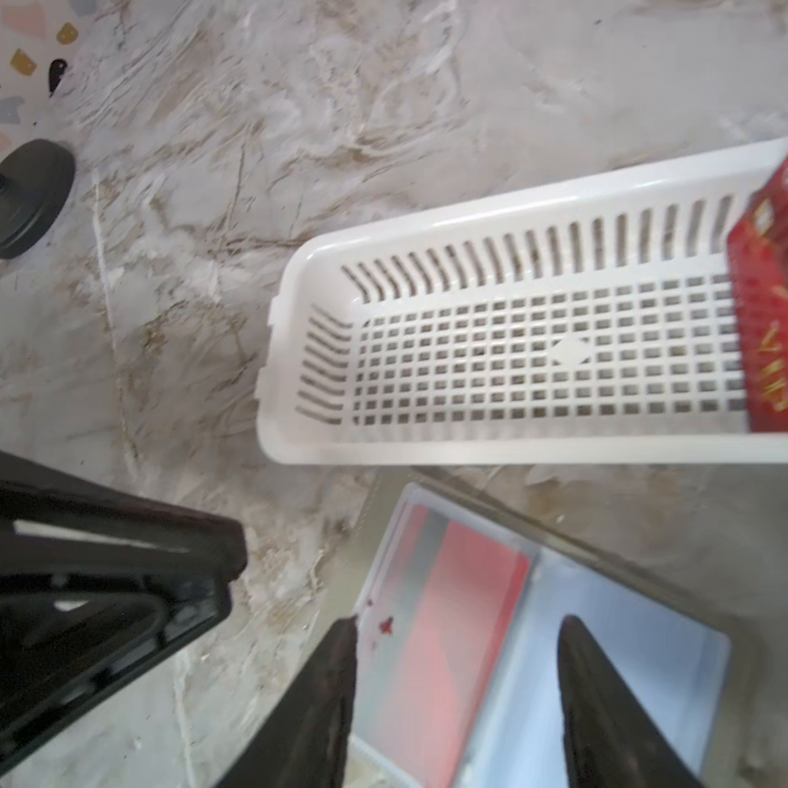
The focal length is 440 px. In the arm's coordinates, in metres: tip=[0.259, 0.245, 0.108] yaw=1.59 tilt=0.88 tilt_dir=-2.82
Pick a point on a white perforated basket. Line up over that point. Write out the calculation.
White perforated basket: at (516, 326)
Going straight down, the gripper lands at: (537, 612)
Gap right in the image ≈ -0.003 m
Gap up in the image ≈ 0.116 m
Image right, in the arm's axes = (cos(yaw), sin(yaw)) = (cos(1.59), sin(1.59)) = (-0.019, 1.000)
Image up, in the arm's axes = (-sin(yaw), cos(yaw)) = (-1.000, -0.019)
Move = gap right * image right + gap up * image up = -0.003 * (-0.019, 1.000) + 0.116 * (-1.000, -0.019) = (-0.116, -0.005) m
Goal = tip + move = (0.259, 0.245) + (-0.116, -0.005) = (0.143, 0.240) m
Length of the move = sqrt((-0.116)^2 + (-0.005)^2) = 0.116 m
Already lined up (within 0.02 m)? 0.116 >= 0.02, so no
